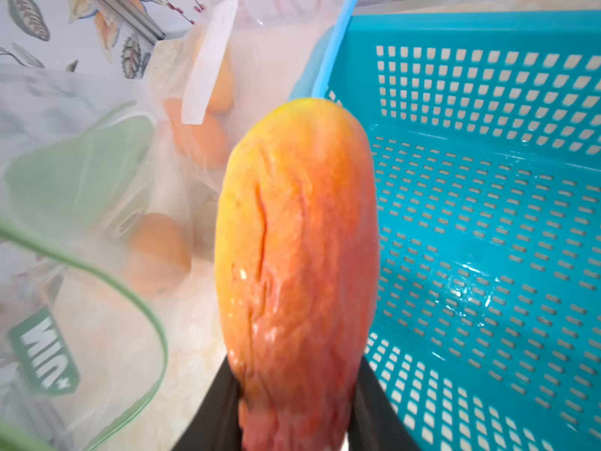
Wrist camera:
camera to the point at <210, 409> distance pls 6.6 centimeters
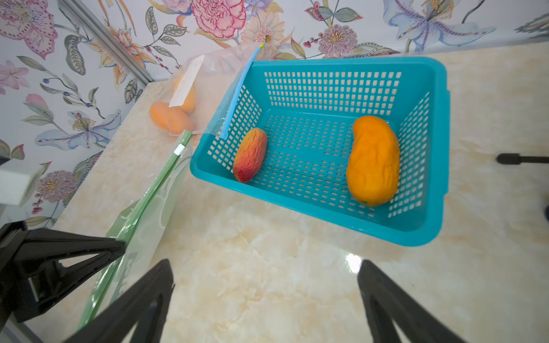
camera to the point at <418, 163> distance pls 24.6 centimeters
